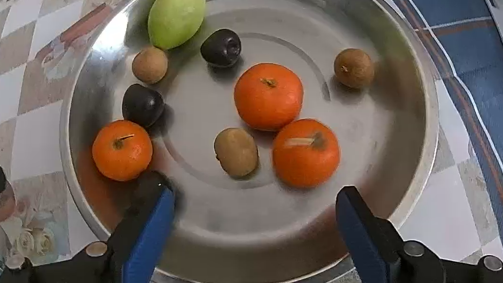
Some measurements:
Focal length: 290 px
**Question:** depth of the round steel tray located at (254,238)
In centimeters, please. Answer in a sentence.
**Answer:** Along the camera's viewing axis, the round steel tray located at (254,238) is 15.4 centimeters out.

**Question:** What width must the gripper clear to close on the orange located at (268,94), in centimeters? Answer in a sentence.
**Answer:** The real-world width of the orange located at (268,94) is close to 3.8 centimeters.

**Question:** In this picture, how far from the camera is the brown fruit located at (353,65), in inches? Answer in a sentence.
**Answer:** The camera is separated from the brown fruit located at (353,65) by 6.7 inches.

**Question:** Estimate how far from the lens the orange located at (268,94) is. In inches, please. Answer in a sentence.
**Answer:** The estimated depth of the orange located at (268,94) from the camera is 6.1 inches.

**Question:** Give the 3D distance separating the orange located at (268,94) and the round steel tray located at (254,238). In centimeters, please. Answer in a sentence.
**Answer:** The straight-line distance between the orange located at (268,94) and the round steel tray located at (254,238) is 8.0 centimeters.

